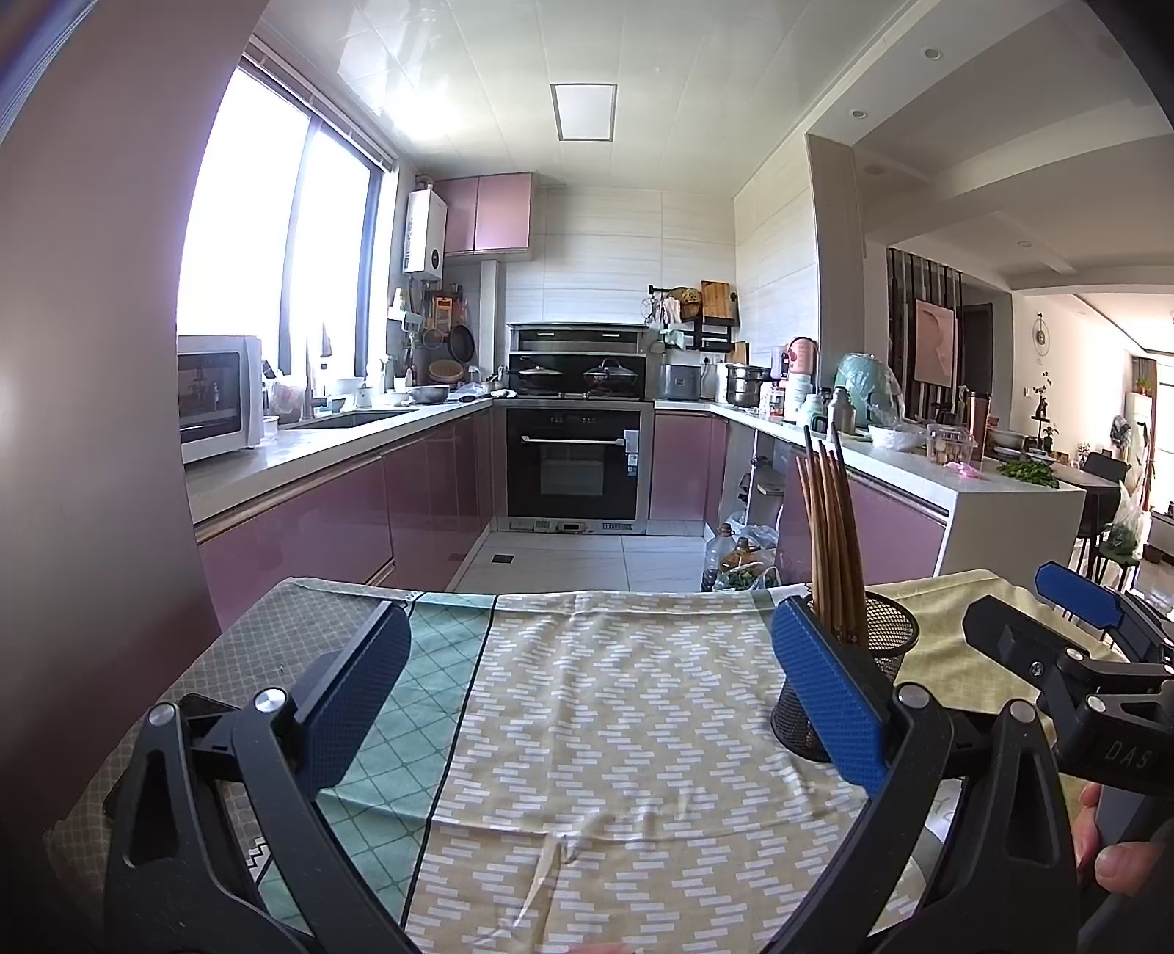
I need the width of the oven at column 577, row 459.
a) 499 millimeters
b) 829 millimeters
b
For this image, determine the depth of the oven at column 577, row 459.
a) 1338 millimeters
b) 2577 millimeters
b
